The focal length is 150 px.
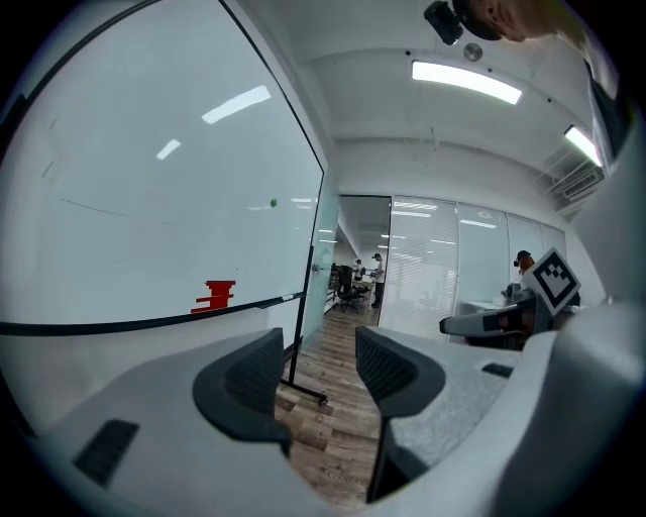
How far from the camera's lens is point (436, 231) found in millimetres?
2032

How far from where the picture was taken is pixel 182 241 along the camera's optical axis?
0.272 m

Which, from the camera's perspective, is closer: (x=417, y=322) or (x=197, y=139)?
(x=197, y=139)

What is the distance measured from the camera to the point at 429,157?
2.114 meters

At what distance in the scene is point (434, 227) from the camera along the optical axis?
2.047 meters

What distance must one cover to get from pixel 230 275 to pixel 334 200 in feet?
6.943

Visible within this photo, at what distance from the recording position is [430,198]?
2.088m

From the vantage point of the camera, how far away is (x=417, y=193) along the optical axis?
216.1 cm

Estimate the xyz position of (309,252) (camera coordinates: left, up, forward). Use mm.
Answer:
(81, 16, 1002)

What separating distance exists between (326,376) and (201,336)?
117.4 cm

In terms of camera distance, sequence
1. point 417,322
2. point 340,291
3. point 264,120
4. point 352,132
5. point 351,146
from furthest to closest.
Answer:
point 340,291, point 351,146, point 352,132, point 417,322, point 264,120

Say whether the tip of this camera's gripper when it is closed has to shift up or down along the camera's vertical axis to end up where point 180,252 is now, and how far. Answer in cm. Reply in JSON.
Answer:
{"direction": "up", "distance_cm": 5.9}

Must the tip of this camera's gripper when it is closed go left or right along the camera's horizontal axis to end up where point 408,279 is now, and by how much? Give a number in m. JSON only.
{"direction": "right", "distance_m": 1.295}

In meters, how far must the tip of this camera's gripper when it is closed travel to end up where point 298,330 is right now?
1.003

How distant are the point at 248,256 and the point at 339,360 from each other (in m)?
1.637

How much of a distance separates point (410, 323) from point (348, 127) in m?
3.363

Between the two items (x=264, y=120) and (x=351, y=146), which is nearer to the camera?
(x=264, y=120)

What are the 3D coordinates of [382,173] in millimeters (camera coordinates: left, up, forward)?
(-1052, 1432, 2366)

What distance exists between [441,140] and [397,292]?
8.866ft

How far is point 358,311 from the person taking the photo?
12.819 feet

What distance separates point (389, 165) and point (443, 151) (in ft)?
3.710

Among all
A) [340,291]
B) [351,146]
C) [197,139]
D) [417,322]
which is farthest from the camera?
[340,291]

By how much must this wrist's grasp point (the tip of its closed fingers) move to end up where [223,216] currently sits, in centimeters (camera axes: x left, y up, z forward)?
(27.9, 16.1, 26.4)

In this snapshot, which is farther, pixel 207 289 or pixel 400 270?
pixel 400 270

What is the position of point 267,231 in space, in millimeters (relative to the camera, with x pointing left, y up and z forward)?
(209, 92, 572)

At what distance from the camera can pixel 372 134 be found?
2100 millimetres

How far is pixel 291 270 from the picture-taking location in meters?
0.789
